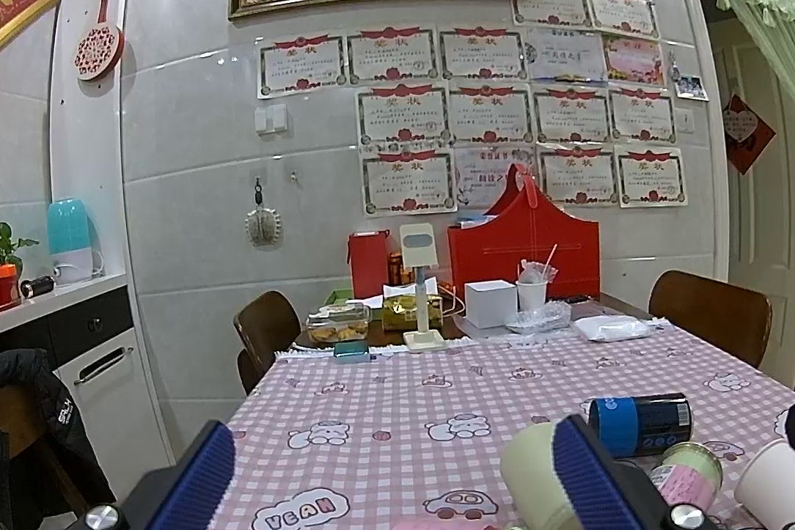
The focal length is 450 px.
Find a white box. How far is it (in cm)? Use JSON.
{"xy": [491, 303], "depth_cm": 98.1}
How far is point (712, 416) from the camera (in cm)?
47.1
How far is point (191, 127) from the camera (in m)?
1.303
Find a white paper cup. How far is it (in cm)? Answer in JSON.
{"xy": [532, 296], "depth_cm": 99.3}
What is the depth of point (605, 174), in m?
1.319
